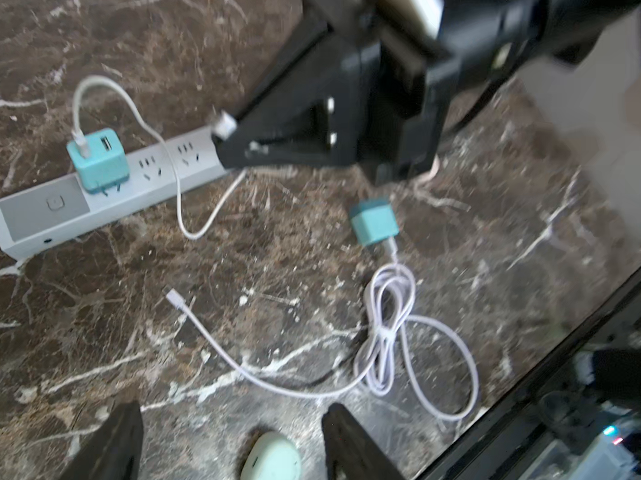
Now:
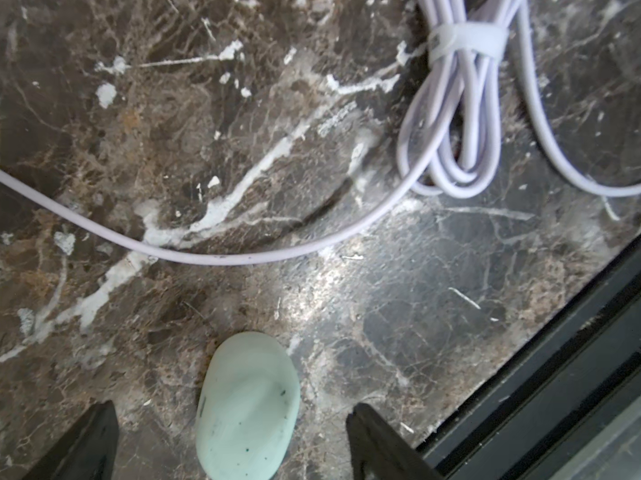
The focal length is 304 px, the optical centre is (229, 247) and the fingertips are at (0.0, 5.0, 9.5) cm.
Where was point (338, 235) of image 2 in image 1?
[325, 394]
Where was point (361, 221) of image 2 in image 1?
[335, 391]
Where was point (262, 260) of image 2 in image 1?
[294, 394]
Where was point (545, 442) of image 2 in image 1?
out of view
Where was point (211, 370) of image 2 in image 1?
[258, 445]
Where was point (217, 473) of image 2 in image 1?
out of view
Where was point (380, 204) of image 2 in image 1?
[345, 386]
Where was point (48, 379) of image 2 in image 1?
[170, 426]
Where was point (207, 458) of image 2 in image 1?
out of view
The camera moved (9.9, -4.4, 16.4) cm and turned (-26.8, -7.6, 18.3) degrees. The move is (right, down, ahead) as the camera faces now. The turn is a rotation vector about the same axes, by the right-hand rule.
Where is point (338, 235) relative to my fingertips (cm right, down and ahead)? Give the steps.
Same point in image 1: (325, 394)
Lens distortion: small, but non-square pixels can throw off triangulation
Estimated depth ≈ 12.0 cm
Right of the camera = (x − centre x) × depth / focal length = (338 − 229) × 12.0 / 304 = 4.3 cm
Down from the camera = (y − centre y) × depth / focal length = (235 − 247) × 12.0 / 304 = -0.5 cm
From the fingertips = (right, down, depth) − fingertips = (4.3, -0.5, 12.0) − (0.0, 5.0, 9.5) = (4.3, -5.5, 2.5) cm
Between the fingers? no
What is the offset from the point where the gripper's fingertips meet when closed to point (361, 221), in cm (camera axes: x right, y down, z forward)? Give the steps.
Same point in image 1: (335, 391)
Lens distortion: small
Without the rotation = (335, 391) rotated by (26.8, 7.6, -18.3) degrees = (390, 200)
Shift in x = 390 − 361 = 29 px
Pixels from centre = 390 − 229 = 161 px
Depth = (focal length × move right − pixels from centre × move ahead) / shift = (304 × 9.9 − 161 × 16.4) / 29 = (3009.6 − 2640.4) / 29 = 369.2 / 29 = 12.7 cm
Right of the camera = (x − centre x) × depth / focal length = (361 − 229) × 12.7 / 304 = 5.5 cm
Down from the camera = (y − centre y) × depth / focal length = (221 − 247) × 12.7 / 304 = -1.1 cm
From the fingertips = (right, down, depth) − fingertips = (5.5, -1.1, 12.7) − (0.0, 5.0, 9.5) = (5.5, -6.1, 3.2) cm
Between the fingers? no
